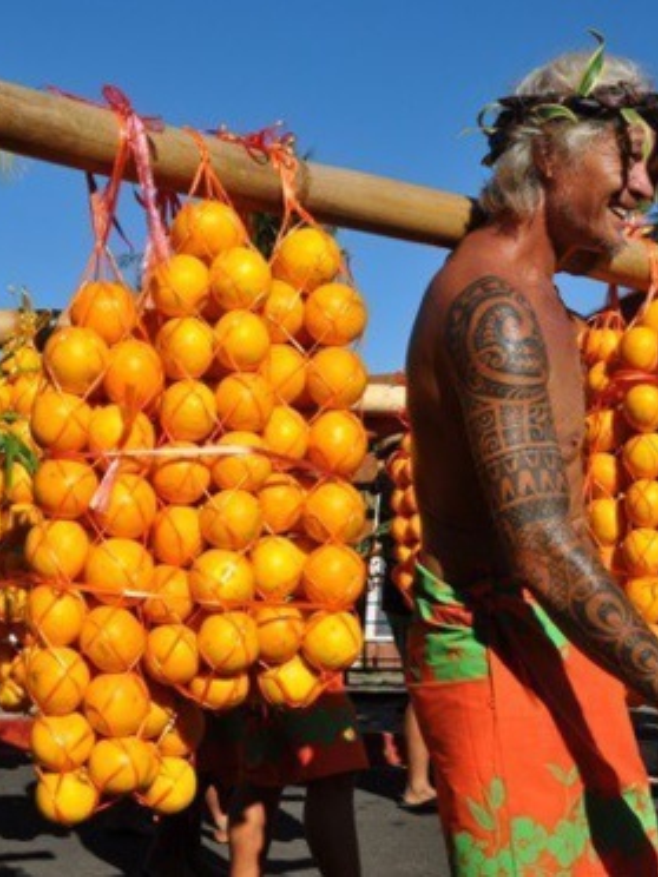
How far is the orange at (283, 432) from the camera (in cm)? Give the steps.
Edge pixels: (287, 406), (287, 457)
True span ≈ 10.8 cm
Span in the image = 457 - 406 = 51 px
Focal length ≈ 1410 px
Distance = focal length × true span / span in the image = 1410 × 10.8 / 51 = 298.6 cm
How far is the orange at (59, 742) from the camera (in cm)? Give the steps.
Edge pixels: (30, 740), (95, 740)
True span ≈ 13.1 cm
Span in the image = 95 - 30 = 65 px
Distance = focal length × true span / span in the image = 1410 × 13.1 / 65 = 284.2 cm
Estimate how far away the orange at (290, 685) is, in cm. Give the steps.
Edge pixels: (263, 702), (323, 679)
True span ≈ 13.4 cm
Span in the image = √((323 - 263)² + (702 - 679)²) = 64 px
Distance = focal length × true span / span in the image = 1410 × 13.4 / 64 = 295.2 cm
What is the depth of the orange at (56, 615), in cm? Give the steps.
Edge pixels: (25, 612), (87, 612)
True span ≈ 12.4 cm
Span in the image = 87 - 25 = 62 px
Distance = focal length × true span / span in the image = 1410 × 12.4 / 62 = 282.0 cm
